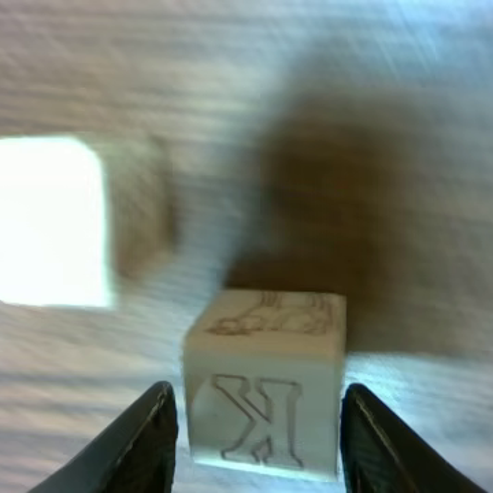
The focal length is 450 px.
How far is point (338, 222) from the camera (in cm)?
10.2
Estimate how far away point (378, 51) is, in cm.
9.1
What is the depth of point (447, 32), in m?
0.087
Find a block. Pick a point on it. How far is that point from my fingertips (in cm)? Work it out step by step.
Where the fingertips would meet: at (255, 407), depth ~ 9.5 cm
Block: at (264, 341), depth ~ 8.3 cm
Forward = object depth - fingertip depth = 8.3 - 9.5 = -1.2 cm
Right of the fingertips ~ 0.2 cm
Down from the fingertips ~ -1.7 cm
Distance = sqrt(forward**2 + right**2 + down**2) = sqrt((-1.2)**2 + 0.2**2 + (-1.7)**2) = 2.1 cm
